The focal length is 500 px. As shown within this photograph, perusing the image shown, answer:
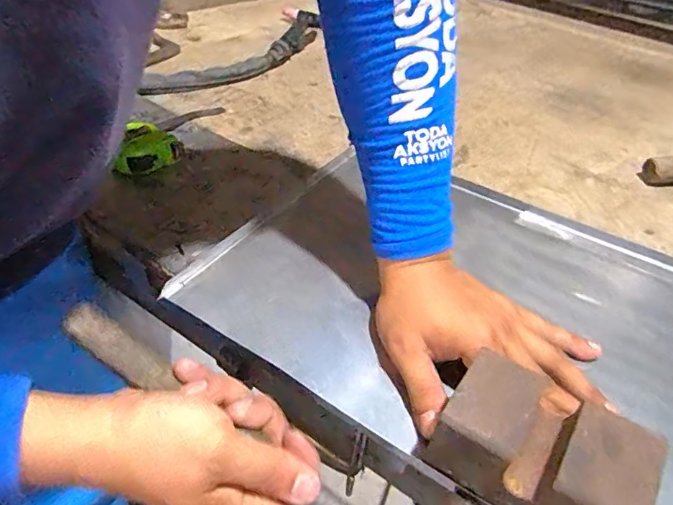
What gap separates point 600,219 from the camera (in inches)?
20.74

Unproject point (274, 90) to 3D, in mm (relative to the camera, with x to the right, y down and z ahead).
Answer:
(-90, -227, 717)

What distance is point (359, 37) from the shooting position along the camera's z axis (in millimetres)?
329

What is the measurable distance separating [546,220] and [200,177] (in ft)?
1.197

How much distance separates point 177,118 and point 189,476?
1.651ft

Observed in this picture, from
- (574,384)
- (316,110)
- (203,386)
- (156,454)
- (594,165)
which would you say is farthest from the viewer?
(316,110)

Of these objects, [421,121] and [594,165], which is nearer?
[421,121]

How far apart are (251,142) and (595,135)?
17.62 inches

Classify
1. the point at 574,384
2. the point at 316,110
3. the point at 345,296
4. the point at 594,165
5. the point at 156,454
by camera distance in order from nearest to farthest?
1. the point at 156,454
2. the point at 574,384
3. the point at 345,296
4. the point at 594,165
5. the point at 316,110

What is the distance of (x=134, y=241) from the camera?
46.0 cm

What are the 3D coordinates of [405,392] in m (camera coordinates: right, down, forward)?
(0.049, 0.101, 0.353)

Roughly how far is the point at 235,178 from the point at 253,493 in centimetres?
35.5

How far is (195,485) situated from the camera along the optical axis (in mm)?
239

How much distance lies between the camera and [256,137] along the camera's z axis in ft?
2.020

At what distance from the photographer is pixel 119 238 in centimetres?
46.1

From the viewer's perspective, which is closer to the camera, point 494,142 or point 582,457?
point 582,457

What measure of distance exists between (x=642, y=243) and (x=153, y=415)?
478mm

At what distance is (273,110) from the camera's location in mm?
675

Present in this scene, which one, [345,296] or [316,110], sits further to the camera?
[316,110]

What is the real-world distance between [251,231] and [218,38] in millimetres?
492

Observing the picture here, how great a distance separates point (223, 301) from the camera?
16.09 inches

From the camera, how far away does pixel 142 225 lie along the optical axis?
0.476 meters

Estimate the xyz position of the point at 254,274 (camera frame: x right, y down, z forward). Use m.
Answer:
(-0.073, 0.020, 0.436)
